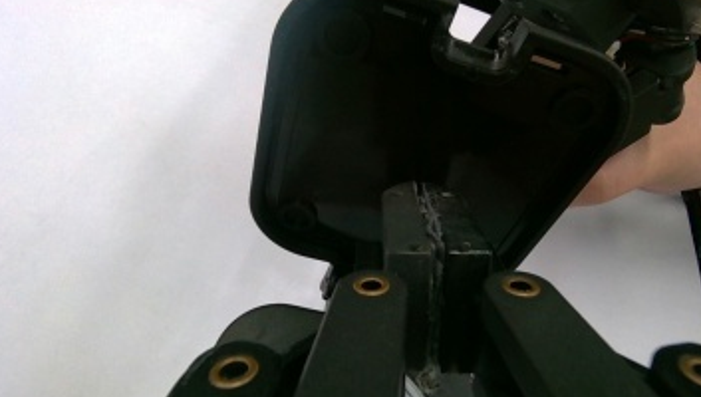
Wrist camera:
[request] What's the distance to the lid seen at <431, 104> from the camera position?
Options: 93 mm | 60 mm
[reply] 93 mm
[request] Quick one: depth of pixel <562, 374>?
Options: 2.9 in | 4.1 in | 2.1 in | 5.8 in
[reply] 2.1 in
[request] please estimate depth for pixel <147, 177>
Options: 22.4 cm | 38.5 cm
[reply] 22.4 cm
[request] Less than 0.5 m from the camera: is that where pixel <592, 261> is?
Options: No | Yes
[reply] Yes
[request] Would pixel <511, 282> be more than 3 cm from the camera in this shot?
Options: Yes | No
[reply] Yes
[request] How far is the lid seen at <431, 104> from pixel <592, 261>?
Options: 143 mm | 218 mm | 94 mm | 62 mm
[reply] 218 mm
